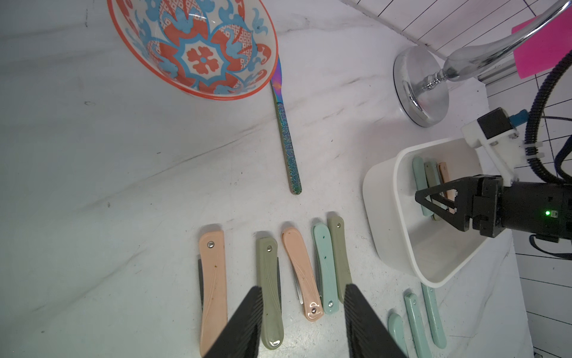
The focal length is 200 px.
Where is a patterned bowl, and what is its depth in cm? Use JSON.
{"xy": [207, 44], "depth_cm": 20.4}
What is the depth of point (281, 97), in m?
0.244
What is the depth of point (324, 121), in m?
0.278
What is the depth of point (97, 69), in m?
0.165
